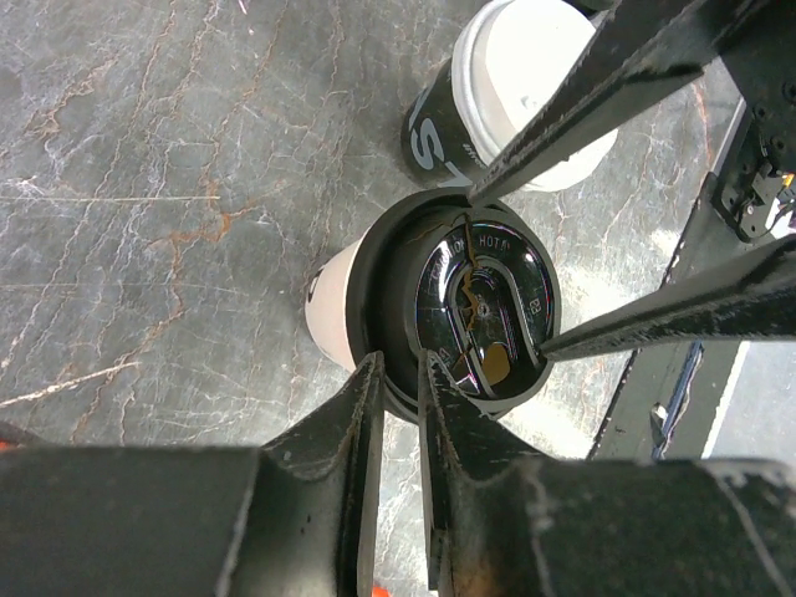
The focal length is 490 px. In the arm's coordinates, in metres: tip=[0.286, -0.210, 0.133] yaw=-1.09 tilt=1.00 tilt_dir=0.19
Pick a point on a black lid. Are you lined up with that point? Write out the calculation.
Black lid: at (478, 311)
Where the gripper would land if lowered straight down: (321, 349)
Error right in the picture ~ 0.034 m
Error up in the picture ~ 0.016 m
Picture right, in the arm's axes = (cos(yaw), sin(yaw)) = (cos(-1.09), sin(-1.09)) = (0.462, -0.887)
Picture up, in the arm's axes = (-sin(yaw), cos(yaw)) = (0.887, 0.462)
Move = error right * picture right + error up * picture up = 0.034 * (0.462, -0.887) + 0.016 * (0.887, 0.462) = (0.030, -0.023) m
Target = tip + move = (0.286, -0.210) + (0.030, -0.023) = (0.316, -0.233) m
Length of the move = sqrt(0.030**2 + (-0.023)**2) = 0.038 m
Lined up (within 0.02 m)? 0.038 >= 0.02, so no
